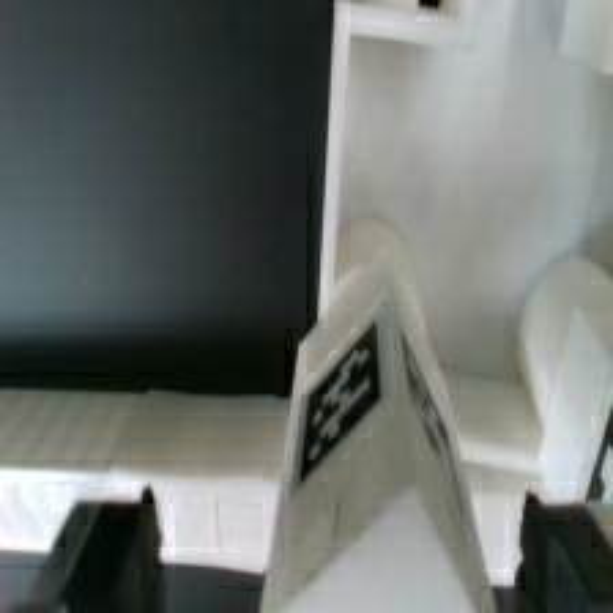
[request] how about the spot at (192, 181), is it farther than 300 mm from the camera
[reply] no
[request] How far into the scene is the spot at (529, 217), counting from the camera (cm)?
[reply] about 14.3 cm
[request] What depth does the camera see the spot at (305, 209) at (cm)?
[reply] about 15.0 cm
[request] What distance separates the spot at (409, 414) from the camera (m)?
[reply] about 0.077 m
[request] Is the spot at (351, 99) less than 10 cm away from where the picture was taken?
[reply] no
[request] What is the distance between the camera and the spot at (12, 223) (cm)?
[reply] about 16.0 cm
